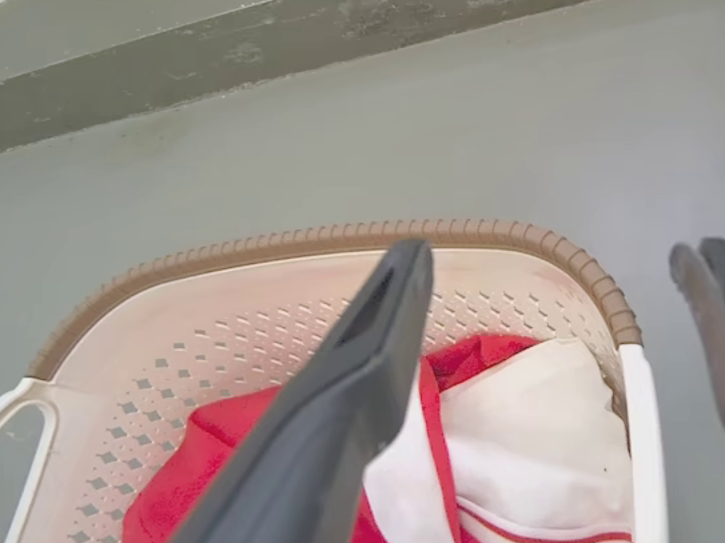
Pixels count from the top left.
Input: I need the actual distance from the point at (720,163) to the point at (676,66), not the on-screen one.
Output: 8.5 centimetres
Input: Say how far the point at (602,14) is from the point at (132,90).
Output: 42.6 centimetres
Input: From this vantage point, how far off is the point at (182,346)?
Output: 38.6 centimetres
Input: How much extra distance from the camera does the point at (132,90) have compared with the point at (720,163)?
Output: 29.0 centimetres
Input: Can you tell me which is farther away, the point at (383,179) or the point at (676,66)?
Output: The point at (383,179)
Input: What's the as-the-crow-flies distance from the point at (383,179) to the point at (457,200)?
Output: 6.9 centimetres
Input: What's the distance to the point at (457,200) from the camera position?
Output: 45.1 centimetres
